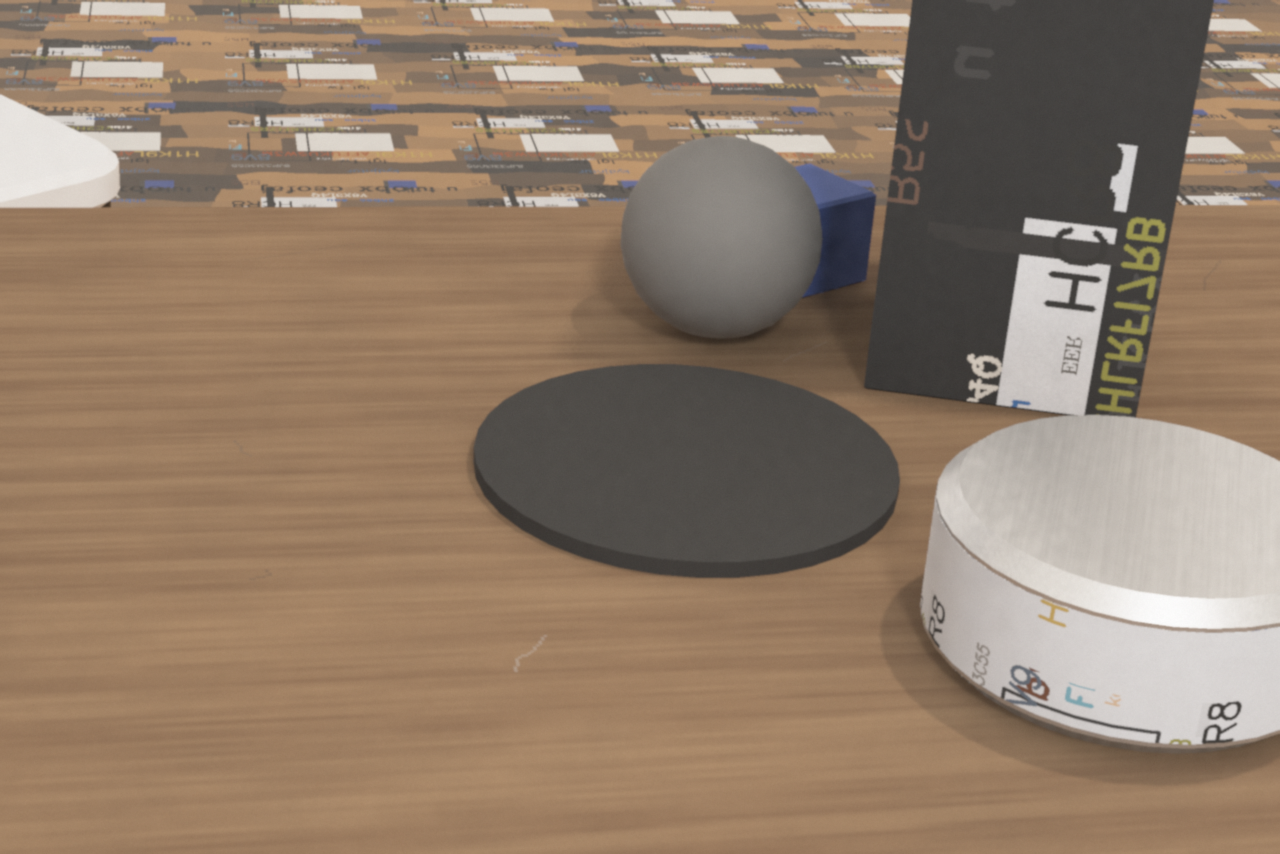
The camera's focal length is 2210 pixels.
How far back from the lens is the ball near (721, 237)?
about 556 mm
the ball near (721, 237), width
about 52 mm
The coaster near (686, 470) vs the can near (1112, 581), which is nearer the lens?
the can
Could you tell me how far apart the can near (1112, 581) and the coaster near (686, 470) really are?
about 125 mm
